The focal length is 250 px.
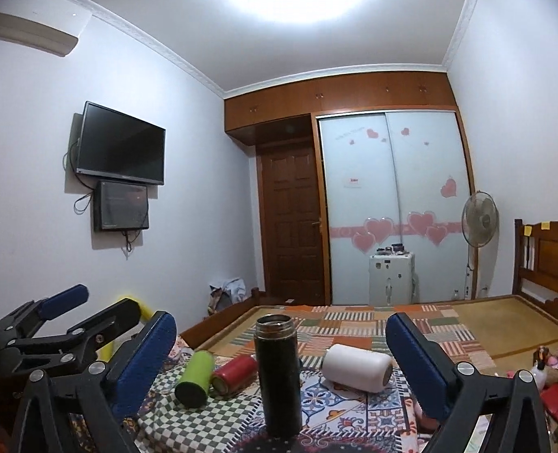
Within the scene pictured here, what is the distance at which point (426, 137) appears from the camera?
6.672ft

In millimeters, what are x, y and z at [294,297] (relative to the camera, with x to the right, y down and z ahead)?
(202, 900, 3115)

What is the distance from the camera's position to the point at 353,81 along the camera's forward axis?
223.9 centimetres

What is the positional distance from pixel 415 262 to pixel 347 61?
211.0 cm

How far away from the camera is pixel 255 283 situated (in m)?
3.23

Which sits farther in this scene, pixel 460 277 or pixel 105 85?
pixel 460 277

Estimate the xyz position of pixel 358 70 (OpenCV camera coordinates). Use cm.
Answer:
(82.3, -166.7, 218.3)

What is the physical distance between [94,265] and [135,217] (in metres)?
0.40

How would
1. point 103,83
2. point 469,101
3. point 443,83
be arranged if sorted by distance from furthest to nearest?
point 443,83
point 469,101
point 103,83

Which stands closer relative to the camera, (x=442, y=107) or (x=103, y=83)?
(x=103, y=83)

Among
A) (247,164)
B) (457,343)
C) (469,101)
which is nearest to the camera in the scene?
(457,343)

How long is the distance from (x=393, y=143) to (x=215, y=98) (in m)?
1.95

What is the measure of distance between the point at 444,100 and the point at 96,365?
114.82 inches

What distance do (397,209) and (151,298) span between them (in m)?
2.19

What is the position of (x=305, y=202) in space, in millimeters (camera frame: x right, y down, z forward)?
(327, -298, 3069)

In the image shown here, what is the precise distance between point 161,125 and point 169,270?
1.15m

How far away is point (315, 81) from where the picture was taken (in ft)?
7.77

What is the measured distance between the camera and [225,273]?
2.56 meters

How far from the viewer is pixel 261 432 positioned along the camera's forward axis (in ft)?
1.03

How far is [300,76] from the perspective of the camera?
7.810 ft

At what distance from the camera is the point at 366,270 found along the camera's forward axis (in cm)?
226.2

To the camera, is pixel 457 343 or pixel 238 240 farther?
pixel 238 240

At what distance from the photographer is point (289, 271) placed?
3.15 metres
